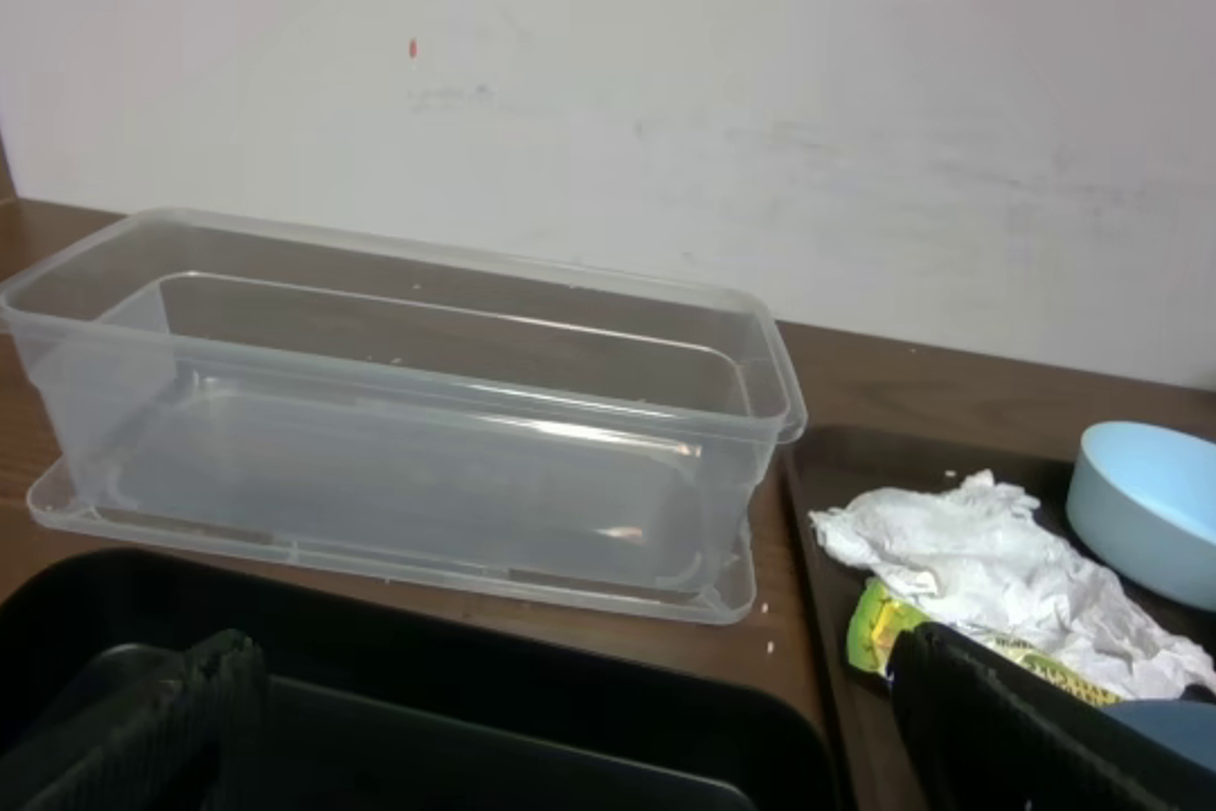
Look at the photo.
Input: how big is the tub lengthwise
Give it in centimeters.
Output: about 29.9 centimetres
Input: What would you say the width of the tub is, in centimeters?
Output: about 17.1 centimetres
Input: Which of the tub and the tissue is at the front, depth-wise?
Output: the tub
